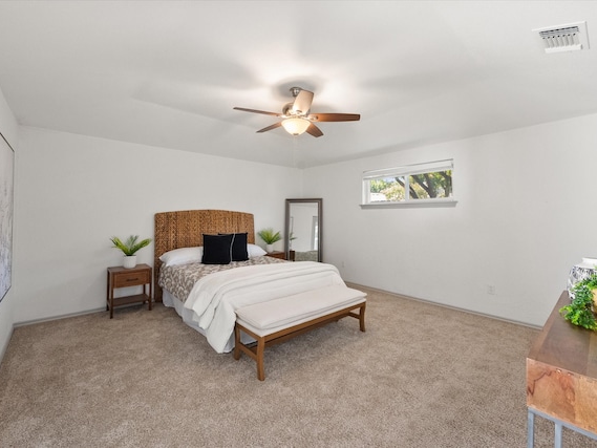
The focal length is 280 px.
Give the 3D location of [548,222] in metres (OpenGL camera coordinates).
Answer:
(2.76, 0.01, -3.16)

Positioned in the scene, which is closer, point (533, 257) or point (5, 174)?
point (5, 174)

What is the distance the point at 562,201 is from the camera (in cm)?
306

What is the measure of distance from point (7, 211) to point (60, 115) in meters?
1.18

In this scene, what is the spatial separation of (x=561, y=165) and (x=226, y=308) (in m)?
3.78

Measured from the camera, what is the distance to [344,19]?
1765mm

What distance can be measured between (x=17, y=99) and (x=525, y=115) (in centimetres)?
514

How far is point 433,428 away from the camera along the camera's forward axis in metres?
1.72

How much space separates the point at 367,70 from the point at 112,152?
3412 millimetres

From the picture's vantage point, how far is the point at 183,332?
307 cm

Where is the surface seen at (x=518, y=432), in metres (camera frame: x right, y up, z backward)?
(1.30, -1.24, -1.68)

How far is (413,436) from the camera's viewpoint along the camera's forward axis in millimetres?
1658

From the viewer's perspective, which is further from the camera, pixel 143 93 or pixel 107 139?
pixel 107 139

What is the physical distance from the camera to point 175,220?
4.30 metres

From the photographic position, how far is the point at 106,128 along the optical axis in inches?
136

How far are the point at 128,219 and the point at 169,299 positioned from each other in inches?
49.3

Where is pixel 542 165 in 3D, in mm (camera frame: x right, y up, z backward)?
(2732, 656, -3187)

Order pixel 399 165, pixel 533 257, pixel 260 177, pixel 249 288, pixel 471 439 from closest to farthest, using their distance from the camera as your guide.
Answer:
pixel 471 439
pixel 249 288
pixel 533 257
pixel 399 165
pixel 260 177

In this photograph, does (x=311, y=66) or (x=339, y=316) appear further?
(x=339, y=316)

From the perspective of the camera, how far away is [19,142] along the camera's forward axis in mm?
3214

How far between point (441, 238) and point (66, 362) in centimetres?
444

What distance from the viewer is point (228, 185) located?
491 centimetres

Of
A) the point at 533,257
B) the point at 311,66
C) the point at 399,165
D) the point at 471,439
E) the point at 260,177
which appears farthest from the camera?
the point at 260,177
